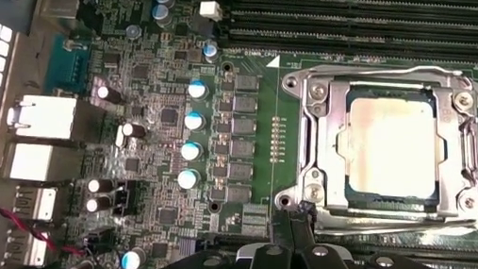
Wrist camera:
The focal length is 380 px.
[request] Width of the cpu at pixel x=390, y=144 greater than 0.07 m?
[reply] No.
[request] Distance of the cpu at pixel x=390, y=144 from the lens?
[reply] ~0.171 m.
